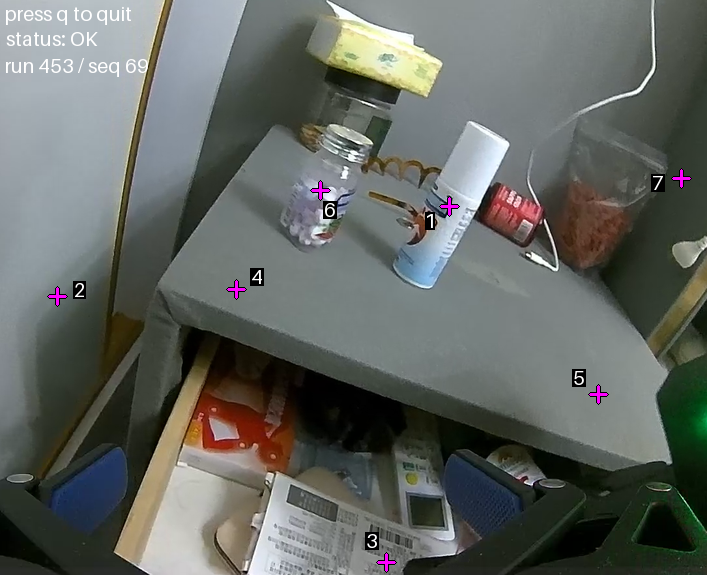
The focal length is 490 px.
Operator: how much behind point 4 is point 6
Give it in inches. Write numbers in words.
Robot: two inches
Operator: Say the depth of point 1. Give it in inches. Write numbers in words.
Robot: fourteen inches
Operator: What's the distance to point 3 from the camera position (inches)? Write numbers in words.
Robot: twelve inches
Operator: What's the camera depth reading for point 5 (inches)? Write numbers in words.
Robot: fifteen inches
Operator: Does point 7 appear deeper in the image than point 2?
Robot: yes
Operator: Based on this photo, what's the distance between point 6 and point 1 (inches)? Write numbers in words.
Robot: four inches
